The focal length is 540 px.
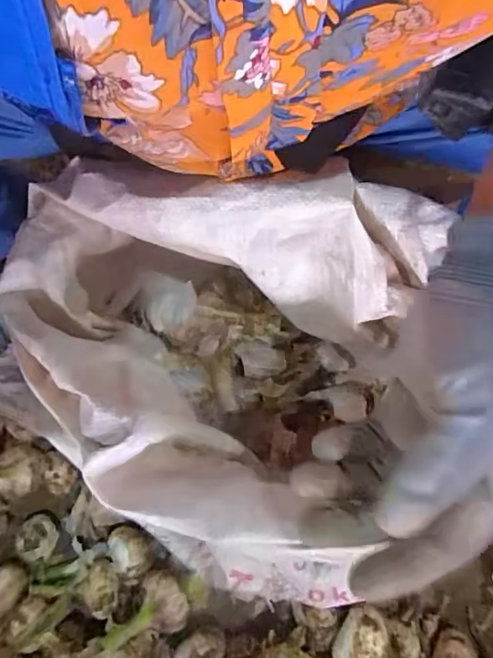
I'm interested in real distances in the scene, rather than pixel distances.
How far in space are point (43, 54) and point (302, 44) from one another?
8.9cm

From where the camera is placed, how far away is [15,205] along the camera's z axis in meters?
0.460

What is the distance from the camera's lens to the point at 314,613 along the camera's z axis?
48.3 centimetres

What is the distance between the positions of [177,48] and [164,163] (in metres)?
0.161

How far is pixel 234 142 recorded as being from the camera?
24.8 centimetres

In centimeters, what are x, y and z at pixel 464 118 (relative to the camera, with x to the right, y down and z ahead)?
(10.9, -10.6, 27.4)

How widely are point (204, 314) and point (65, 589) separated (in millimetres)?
285

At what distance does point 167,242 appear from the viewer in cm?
38.1

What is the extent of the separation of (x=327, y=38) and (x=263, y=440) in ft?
1.213

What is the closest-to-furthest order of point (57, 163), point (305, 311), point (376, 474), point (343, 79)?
point (343, 79) < point (376, 474) < point (305, 311) < point (57, 163)

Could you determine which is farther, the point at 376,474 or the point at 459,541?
the point at 376,474

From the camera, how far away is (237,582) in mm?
440

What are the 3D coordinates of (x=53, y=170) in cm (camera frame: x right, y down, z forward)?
(-16.7, -13.7, 45.8)

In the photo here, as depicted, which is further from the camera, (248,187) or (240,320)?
(240,320)

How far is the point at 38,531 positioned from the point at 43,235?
295mm

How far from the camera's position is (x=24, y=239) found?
0.392 metres

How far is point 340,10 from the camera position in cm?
18.4

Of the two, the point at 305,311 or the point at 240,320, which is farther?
the point at 240,320

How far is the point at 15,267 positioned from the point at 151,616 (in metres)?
0.321

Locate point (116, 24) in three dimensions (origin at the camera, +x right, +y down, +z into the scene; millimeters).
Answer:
(-42, -100, 174)

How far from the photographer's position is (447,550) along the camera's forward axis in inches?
9.02

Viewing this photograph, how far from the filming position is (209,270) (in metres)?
0.493

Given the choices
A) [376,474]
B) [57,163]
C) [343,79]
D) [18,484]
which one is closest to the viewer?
[343,79]
